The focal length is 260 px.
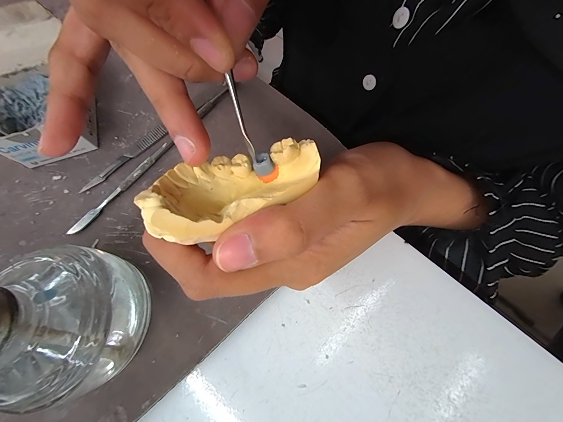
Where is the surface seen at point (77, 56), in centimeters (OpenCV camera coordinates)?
(-7.5, -5.7, 9.6)

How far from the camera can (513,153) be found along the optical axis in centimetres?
16.9

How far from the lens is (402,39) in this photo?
0.174 meters

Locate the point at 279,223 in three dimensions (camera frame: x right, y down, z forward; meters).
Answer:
(-0.001, 0.004, 0.086)

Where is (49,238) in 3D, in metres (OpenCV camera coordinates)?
(-0.160, 0.019, 0.179)

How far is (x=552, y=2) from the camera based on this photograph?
128 millimetres

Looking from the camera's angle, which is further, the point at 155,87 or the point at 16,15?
the point at 16,15

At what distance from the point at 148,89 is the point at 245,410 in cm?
16.1

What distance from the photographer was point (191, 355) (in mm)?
146

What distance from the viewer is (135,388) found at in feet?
0.468

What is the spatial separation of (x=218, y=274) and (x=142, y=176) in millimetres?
137

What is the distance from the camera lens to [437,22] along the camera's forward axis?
0.154 metres

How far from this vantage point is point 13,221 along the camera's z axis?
18.5cm

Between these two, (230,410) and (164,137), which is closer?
(230,410)

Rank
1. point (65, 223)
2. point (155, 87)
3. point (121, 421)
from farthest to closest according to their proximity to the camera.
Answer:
point (65, 223), point (121, 421), point (155, 87)

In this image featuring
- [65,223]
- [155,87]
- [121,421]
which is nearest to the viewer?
[155,87]

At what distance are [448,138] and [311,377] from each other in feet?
0.597

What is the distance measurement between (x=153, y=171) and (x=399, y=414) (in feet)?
0.702

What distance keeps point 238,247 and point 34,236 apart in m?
0.182

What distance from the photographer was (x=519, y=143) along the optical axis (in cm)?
16.4

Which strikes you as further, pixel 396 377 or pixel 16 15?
pixel 16 15

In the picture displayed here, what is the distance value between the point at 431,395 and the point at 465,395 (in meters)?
0.017

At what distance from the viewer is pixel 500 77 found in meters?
0.156
